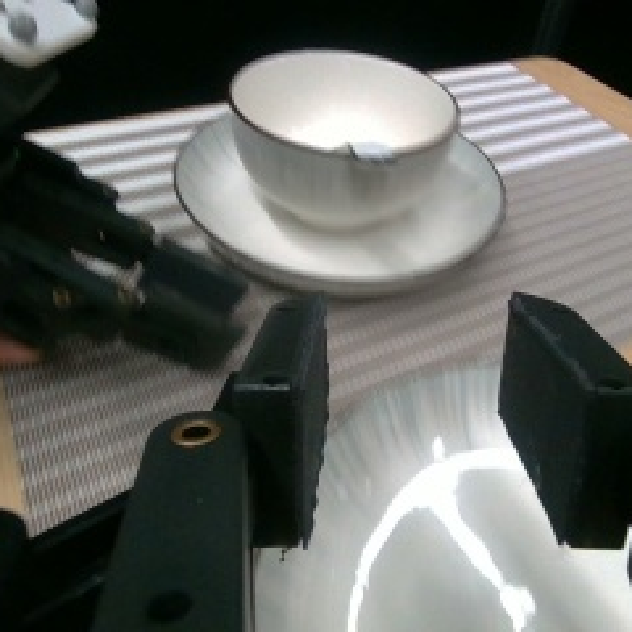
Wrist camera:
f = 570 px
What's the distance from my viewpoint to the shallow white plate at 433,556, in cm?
Estimated at 18.8 cm.
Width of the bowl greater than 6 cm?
Yes
